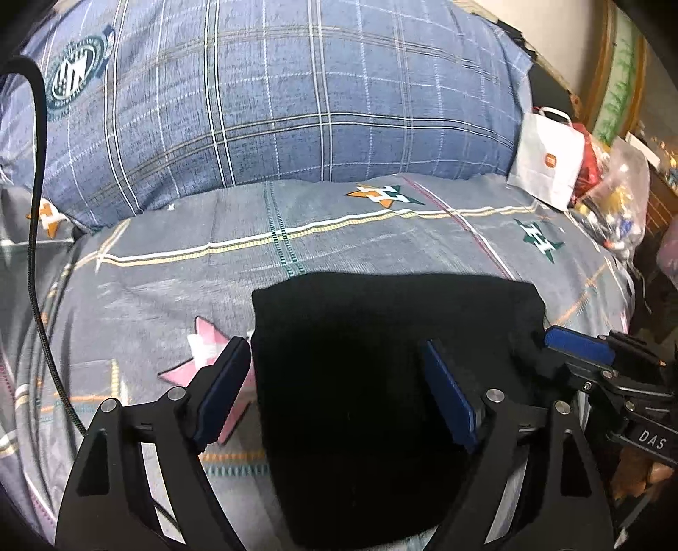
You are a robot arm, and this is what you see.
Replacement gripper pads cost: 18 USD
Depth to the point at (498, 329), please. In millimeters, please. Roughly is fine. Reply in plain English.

The point at (498, 329) is at a depth of 138 mm.

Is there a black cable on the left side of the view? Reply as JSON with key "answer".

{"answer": "yes"}

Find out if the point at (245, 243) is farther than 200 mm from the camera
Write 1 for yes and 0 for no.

1

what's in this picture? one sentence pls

A robot gripper is held over a black piece of fabric on a star-patterned grey sheet, with a blue plaid pillow behind.

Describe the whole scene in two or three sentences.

A black cloth lies on a grey patterned sheet with stars and stripes, with a blue plaid pillow behind it. Black gripper jaws with blue pads reach in from the bottom, and another gripper marked DAS is at the right. Some bags are piled at the upper right, and a black cable hangs down on the left.

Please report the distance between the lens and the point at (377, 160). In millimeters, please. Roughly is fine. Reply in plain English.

The distance from the camera to the point at (377, 160) is 423 mm.

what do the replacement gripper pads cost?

The replacement gripper pads cost 18 USD.

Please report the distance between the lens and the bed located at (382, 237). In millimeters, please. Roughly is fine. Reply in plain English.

The bed located at (382, 237) is at a depth of 278 mm.

